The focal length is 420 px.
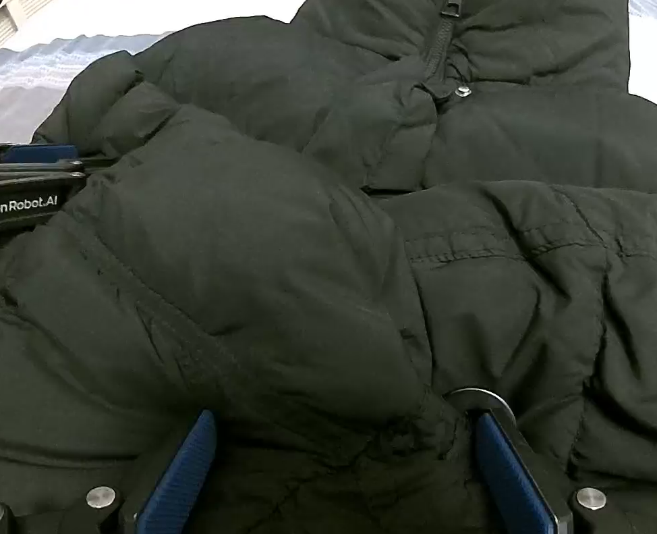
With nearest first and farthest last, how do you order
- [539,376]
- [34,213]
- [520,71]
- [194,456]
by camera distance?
1. [194,456]
2. [539,376]
3. [34,213]
4. [520,71]

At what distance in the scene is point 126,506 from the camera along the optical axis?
0.064m

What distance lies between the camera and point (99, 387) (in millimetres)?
103

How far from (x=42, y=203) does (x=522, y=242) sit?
0.180 m

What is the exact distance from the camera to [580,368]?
4.14 inches

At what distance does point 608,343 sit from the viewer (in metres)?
0.104

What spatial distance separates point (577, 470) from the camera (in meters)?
0.101

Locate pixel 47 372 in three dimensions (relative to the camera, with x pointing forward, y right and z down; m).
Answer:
(0.103, -0.086, 0.030)

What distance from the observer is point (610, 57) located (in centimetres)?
22.5

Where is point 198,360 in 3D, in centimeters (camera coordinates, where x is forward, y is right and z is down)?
(10.5, -3.5, 2.4)

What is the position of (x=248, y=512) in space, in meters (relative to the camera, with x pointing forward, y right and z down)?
(0.094, -0.022, 0.063)

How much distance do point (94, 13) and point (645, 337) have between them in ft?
2.451

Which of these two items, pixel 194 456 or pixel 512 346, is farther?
pixel 512 346

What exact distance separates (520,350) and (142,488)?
107 millimetres

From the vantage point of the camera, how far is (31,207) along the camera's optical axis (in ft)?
0.440

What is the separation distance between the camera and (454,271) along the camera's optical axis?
0.122 m

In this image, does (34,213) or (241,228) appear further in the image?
(34,213)

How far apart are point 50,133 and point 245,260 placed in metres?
0.231

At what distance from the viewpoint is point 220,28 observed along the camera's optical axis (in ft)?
0.869

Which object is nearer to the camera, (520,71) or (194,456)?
(194,456)

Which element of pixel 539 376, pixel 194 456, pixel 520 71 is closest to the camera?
pixel 194 456

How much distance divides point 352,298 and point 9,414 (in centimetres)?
11.0

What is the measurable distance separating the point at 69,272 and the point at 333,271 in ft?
0.266
